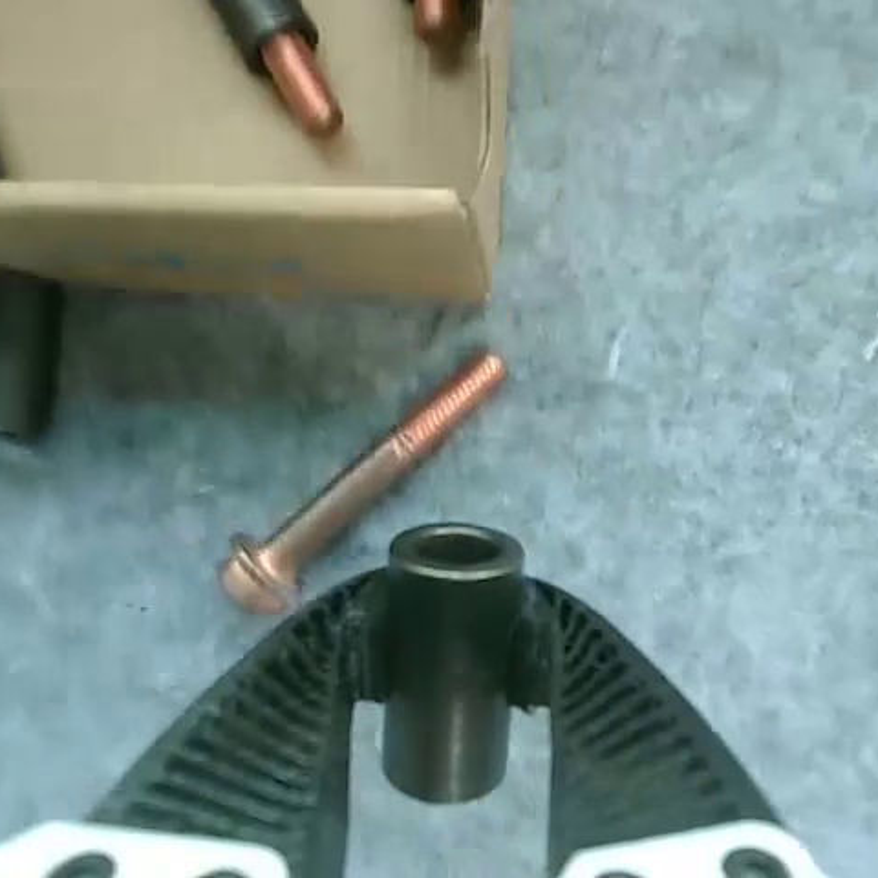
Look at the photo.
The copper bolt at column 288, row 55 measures 1 centimetre across.
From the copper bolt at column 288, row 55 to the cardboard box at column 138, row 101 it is 4 centimetres.
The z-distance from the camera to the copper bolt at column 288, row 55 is 18 centimetres.
